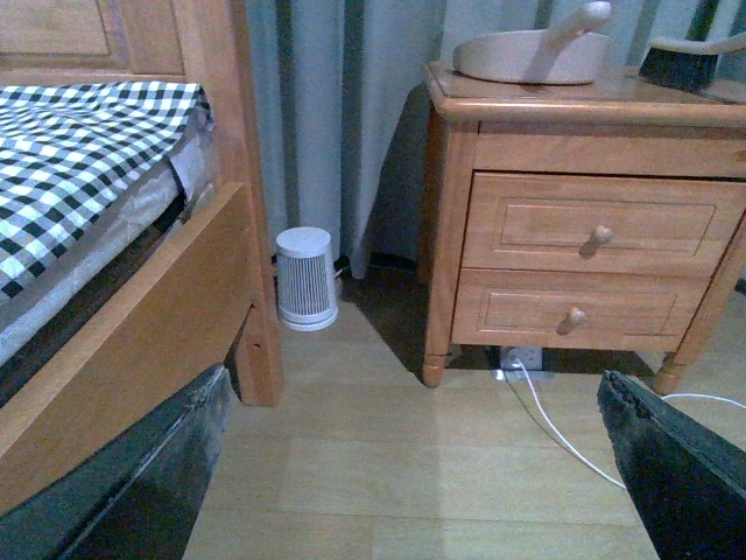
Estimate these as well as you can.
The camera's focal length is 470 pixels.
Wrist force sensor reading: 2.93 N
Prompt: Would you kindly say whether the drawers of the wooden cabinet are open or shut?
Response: They are shut.

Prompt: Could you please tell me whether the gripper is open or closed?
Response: It is open.

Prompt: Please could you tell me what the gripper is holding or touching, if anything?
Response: Nothing.

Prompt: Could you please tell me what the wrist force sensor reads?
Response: 2.93 N

Prompt: Fingertips to the checked sheet seen at (70,165), what's the distance (mm)?
Response: 336

